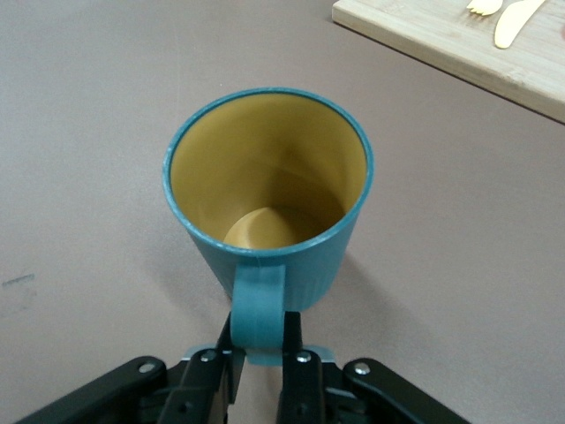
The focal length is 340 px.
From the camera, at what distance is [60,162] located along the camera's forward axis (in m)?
0.272

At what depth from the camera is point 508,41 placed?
0.296 m

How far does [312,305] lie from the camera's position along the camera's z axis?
0.661 feet

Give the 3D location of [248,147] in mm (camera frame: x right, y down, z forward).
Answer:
(-19, -35, 177)

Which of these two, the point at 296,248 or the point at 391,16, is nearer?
the point at 296,248

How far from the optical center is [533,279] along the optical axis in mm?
203

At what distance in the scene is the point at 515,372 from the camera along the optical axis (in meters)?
0.177

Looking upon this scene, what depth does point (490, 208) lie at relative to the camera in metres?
0.230

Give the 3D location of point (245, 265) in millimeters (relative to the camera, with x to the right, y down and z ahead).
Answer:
(-14, 17, 120)

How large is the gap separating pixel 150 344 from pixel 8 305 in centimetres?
9.8

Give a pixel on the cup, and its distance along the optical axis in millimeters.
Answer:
[265,176], 200 millimeters

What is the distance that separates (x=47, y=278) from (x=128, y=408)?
16.2cm

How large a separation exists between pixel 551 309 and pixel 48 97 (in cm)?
42.6

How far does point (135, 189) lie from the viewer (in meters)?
0.254

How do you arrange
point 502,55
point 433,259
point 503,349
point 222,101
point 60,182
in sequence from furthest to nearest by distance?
point 502,55, point 60,182, point 433,259, point 503,349, point 222,101

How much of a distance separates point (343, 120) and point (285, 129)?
0.036 m

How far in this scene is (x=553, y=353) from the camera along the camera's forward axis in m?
0.181

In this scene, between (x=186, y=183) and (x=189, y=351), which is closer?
(x=186, y=183)
